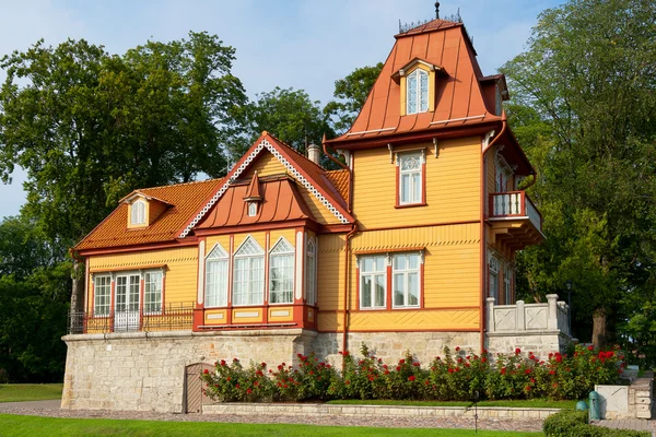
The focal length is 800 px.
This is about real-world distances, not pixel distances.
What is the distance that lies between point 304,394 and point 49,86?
2306 cm

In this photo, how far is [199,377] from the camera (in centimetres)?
2555

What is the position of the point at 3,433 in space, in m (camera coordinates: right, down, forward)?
(-8.52, 5.65, 20.94)

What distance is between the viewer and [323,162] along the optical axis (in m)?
47.5

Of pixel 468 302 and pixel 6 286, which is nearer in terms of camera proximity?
pixel 468 302

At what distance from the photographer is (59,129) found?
38812mm

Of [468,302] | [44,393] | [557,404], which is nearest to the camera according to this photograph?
[557,404]

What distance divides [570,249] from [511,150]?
8.30 metres

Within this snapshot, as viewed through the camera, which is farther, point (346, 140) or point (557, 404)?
point (346, 140)

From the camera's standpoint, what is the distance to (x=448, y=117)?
24266mm

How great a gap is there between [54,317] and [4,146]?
1438 centimetres

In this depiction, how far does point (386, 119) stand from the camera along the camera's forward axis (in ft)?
83.2

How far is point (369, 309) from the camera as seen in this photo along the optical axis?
24500 millimetres

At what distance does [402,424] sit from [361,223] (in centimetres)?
791

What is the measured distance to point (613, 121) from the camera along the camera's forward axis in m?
36.9

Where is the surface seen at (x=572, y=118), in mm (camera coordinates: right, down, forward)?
(13085, -5357, 42656)

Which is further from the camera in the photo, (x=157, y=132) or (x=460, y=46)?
(x=157, y=132)

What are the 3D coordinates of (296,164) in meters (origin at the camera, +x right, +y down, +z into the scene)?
(-1.01, -1.75, 25.83)

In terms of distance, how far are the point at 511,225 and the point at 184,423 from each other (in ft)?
36.1

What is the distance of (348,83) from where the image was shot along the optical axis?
4756 centimetres

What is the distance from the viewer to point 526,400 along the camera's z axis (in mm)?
20734

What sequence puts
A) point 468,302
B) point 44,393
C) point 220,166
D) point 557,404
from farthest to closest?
point 220,166, point 44,393, point 468,302, point 557,404

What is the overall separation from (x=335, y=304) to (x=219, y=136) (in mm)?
26430
